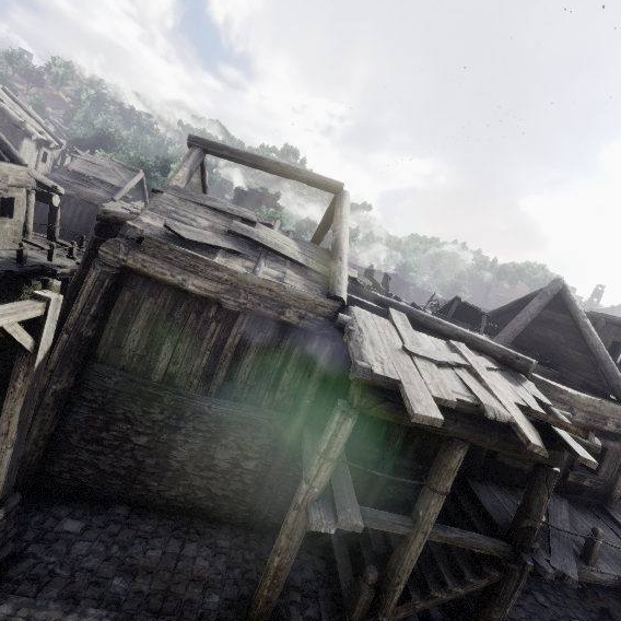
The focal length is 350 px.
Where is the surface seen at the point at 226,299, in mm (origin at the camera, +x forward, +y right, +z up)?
(7480, -1754, 250)

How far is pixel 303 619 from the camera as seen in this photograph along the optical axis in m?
6.99

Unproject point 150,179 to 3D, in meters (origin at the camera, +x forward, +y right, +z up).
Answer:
(37.69, -16.99, 13.96)

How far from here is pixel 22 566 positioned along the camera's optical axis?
6412 mm

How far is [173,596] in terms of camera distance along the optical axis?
6684 millimetres

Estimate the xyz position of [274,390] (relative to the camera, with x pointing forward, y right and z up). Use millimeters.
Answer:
(8162, -803, -1846)

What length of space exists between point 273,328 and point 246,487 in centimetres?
392

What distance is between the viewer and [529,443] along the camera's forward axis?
5.36 metres

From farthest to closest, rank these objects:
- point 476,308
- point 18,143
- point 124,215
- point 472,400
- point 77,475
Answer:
1. point 18,143
2. point 476,308
3. point 124,215
4. point 77,475
5. point 472,400

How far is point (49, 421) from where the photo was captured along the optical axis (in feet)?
24.2

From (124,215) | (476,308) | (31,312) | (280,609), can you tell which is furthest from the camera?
(476,308)

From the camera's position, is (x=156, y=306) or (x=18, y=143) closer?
(x=156, y=306)

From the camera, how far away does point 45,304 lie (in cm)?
540

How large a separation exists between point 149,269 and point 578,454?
843 cm

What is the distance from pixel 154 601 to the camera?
6.50m

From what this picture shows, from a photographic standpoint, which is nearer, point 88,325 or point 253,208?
point 88,325

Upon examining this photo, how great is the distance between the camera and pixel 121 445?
26.0 ft

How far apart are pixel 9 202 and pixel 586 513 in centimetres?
2262

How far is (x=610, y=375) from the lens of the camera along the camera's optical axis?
1028 centimetres

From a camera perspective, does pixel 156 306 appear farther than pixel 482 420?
Yes

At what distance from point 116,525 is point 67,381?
3.27 meters

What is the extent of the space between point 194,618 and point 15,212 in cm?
1596

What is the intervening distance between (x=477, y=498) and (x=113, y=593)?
7.72 m
